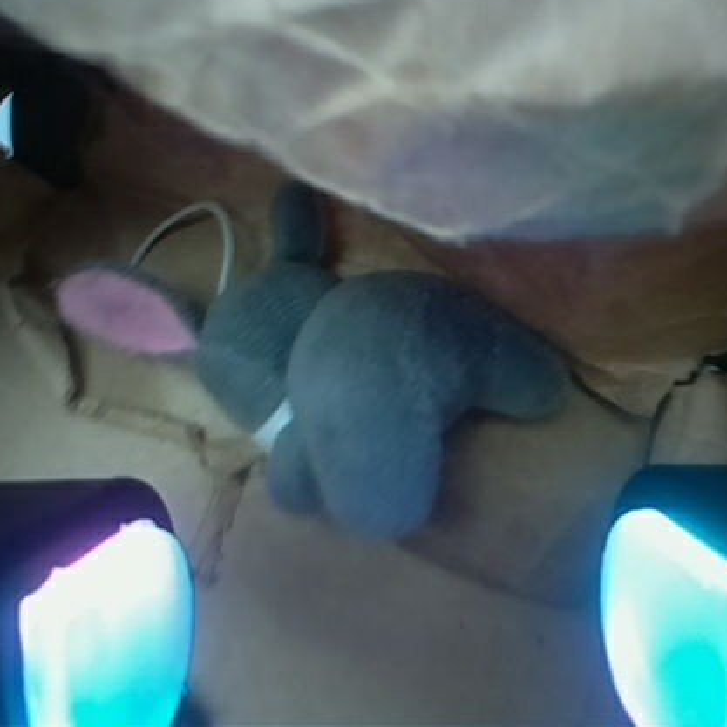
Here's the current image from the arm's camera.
Measure the pink ear at (112, 307) for me, longest side. Round it. Tell me briefly. -> The actual length of the pink ear at (112, 307) is close to 3 cm.
How far does the camera sit from the pink ear at (112, 307)? Round it. Tell me briefly. -> The range from the camera to the pink ear at (112, 307) is 11 cm.
